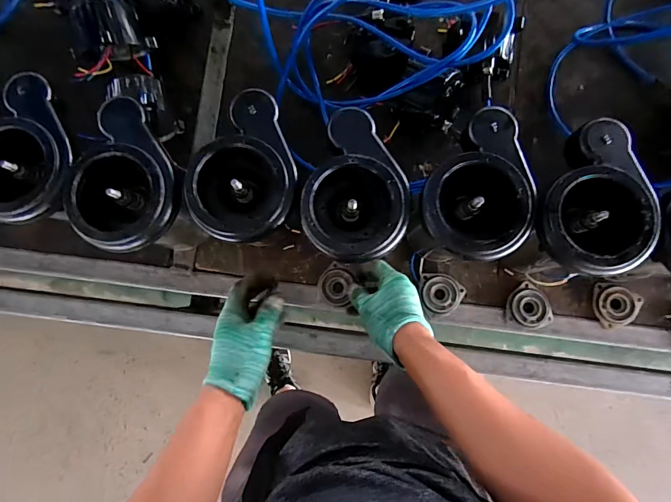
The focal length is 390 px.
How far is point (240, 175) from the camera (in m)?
0.419
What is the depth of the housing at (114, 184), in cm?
44.8
